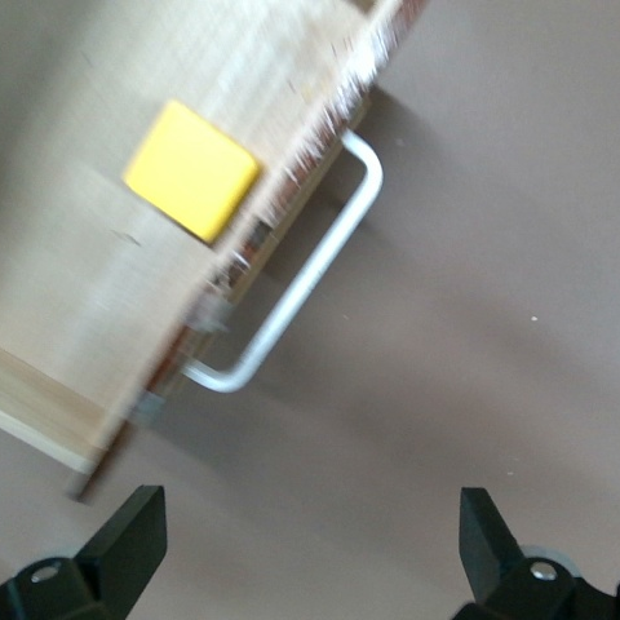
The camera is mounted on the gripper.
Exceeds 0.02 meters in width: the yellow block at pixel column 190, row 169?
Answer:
Yes.
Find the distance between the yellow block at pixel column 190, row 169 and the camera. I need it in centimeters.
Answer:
Maybe 25.0 centimeters.
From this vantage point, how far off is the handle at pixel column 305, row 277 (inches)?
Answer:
Approximately 11.2 inches.
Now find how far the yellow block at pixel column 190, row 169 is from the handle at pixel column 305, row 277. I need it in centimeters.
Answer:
Close to 8.3 centimeters.
